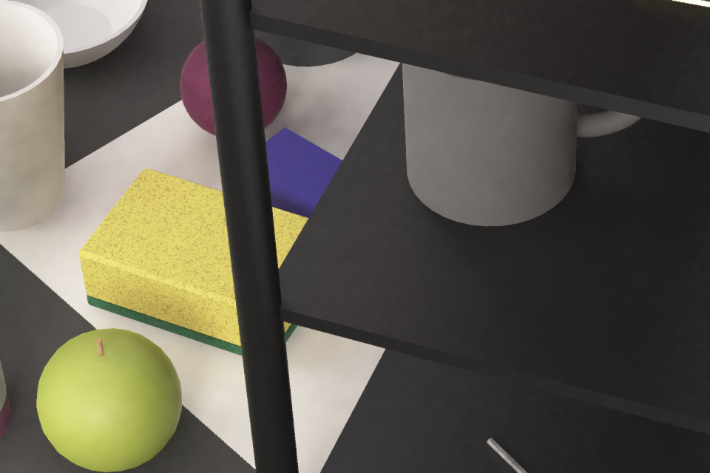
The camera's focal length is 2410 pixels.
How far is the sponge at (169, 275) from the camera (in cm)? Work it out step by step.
Actual span: about 7.5 cm
Opposite edges: (153, 325), (199, 185)
Span in the image = sqrt((199 - 153)^2 + (325 - 185)^2) = 147 px
Distance from the camera = focal length * actual span / span in the image = 2410 * 7.5 / 147 = 123.0 cm
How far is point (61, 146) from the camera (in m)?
1.237
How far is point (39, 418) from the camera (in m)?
1.117
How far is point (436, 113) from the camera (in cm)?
97.2
